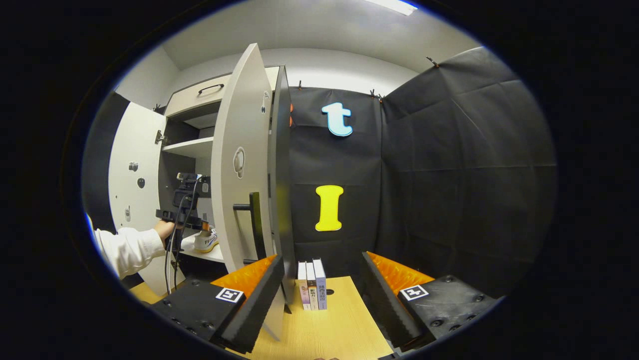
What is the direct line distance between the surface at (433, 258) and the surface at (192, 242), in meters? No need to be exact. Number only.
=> 1.11
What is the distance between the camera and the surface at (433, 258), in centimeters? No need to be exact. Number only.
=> 55
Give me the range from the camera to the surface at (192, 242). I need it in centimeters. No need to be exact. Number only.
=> 48
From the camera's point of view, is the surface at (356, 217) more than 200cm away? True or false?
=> false
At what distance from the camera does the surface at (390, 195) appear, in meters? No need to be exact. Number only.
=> 0.96
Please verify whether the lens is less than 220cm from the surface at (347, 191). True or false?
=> true
